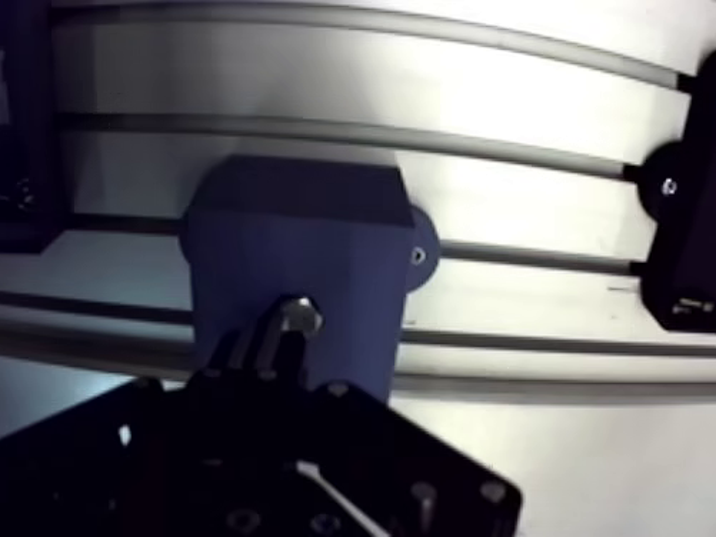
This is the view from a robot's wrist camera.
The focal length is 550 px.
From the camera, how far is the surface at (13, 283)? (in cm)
The camera is 25.9 cm from the surface at (13, 283).

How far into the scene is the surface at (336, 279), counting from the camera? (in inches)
7.2 in.

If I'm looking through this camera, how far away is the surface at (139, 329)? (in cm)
Depth: 27.3 cm.

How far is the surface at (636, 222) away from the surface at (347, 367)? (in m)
Close to 0.163 m.

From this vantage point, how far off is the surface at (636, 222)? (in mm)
Roughly 248 mm from the viewpoint.

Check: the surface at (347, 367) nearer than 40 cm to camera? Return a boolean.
True

